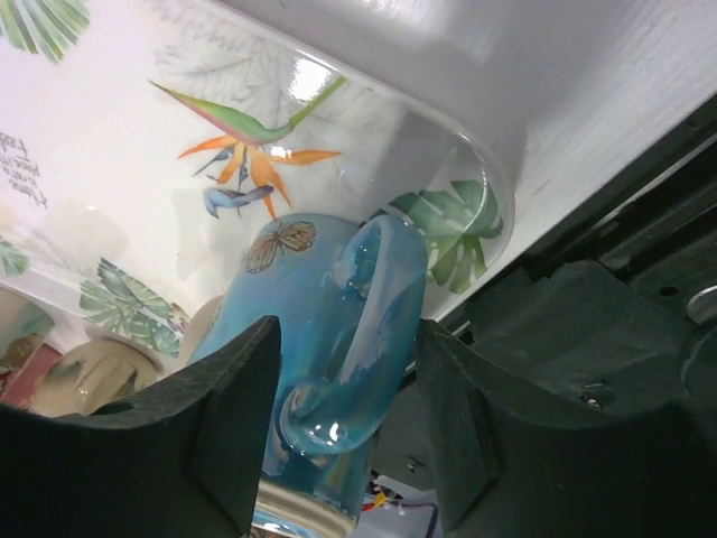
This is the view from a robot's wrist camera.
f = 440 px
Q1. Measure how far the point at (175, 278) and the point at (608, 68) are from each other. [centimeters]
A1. Around 25.7 centimeters, point to point.

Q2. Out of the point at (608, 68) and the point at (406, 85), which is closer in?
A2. I'd say the point at (608, 68).

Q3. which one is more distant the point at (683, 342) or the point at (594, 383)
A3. The point at (594, 383) sits farther back.

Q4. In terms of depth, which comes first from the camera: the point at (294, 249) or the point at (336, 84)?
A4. The point at (336, 84) is closer to the camera.

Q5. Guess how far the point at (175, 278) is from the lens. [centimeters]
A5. Estimated at 28.5 centimeters.

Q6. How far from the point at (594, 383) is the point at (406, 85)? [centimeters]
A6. That's roughly 19.1 centimeters.

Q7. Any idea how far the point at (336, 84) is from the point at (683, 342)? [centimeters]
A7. Looks like 17.8 centimeters.

